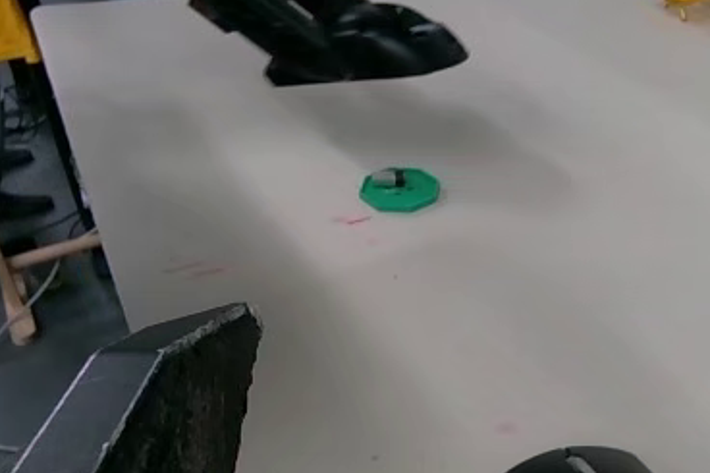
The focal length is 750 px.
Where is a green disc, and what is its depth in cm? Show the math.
Position in the image: (402, 186)
Opposite edges: (359, 191), (438, 191)
Span in pixels = 438 - 359 = 79 px
Real span: about 4.6 cm
Distance from the camera = focal length * real span / span in pixels = 750 * 4.6 / 79 = 43.7 cm
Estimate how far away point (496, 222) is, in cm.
41.9
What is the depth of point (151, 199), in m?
0.45
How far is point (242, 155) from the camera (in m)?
0.49
